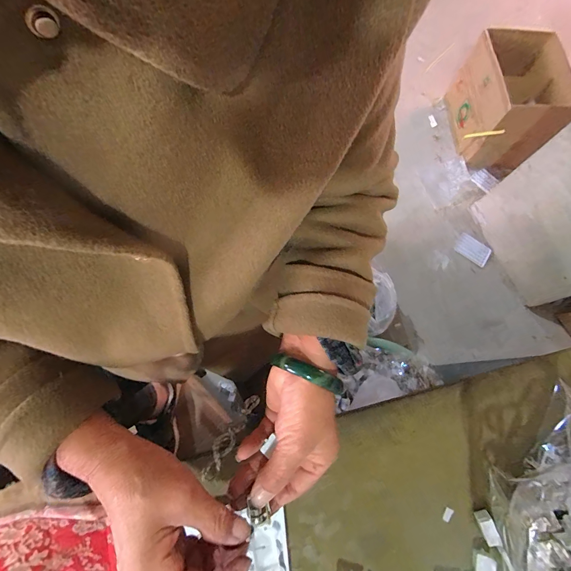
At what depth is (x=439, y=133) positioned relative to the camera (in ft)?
4.215

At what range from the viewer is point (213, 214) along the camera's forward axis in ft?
0.669

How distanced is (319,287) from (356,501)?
0.761ft

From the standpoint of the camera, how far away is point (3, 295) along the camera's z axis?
0.559ft

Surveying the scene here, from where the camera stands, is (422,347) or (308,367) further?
(422,347)

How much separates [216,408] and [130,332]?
26.35 inches

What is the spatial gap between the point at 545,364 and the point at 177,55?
470 millimetres

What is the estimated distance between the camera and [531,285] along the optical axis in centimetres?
104.9

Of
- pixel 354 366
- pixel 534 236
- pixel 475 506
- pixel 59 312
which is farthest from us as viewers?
pixel 534 236

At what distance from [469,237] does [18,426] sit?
4.341 feet

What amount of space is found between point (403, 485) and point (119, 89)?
401 millimetres

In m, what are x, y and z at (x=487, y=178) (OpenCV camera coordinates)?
(0.814, -0.429, 1.227)

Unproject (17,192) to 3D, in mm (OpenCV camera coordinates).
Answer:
(-108, -38, 123)

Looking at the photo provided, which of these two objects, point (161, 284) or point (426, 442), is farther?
point (426, 442)

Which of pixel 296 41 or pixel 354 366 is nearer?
pixel 296 41

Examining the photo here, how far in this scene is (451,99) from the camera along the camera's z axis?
128.3 cm

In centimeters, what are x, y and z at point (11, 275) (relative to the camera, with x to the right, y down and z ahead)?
(-15.3, -0.6, 17.0)

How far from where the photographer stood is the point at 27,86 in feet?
0.380

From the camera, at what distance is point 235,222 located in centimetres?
20.8

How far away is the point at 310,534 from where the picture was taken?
300 millimetres

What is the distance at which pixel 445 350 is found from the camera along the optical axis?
102.9 cm

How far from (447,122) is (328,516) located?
1483mm

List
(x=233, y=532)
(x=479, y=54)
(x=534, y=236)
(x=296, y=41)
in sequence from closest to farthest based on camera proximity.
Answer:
(x=296, y=41)
(x=233, y=532)
(x=534, y=236)
(x=479, y=54)
